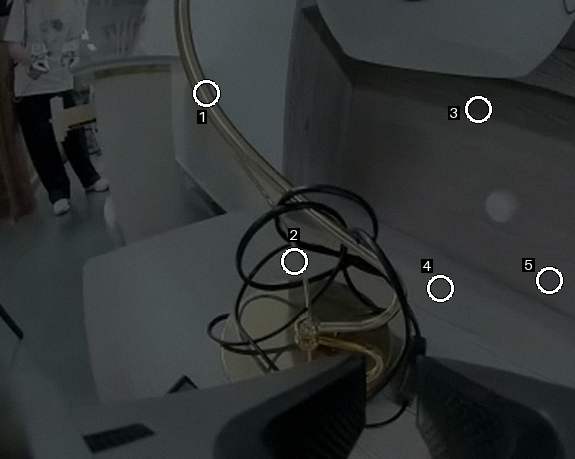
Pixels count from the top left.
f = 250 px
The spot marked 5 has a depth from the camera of 203 millimetres.
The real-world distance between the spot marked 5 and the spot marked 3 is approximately 266 millimetres.
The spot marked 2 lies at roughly 343 millimetres from the camera.
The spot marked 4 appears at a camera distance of 276 millimetres.
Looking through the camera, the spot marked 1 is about 137 millimetres away.
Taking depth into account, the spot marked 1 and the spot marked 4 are 323 millimetres apart.
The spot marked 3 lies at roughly 244 millimetres from the camera.
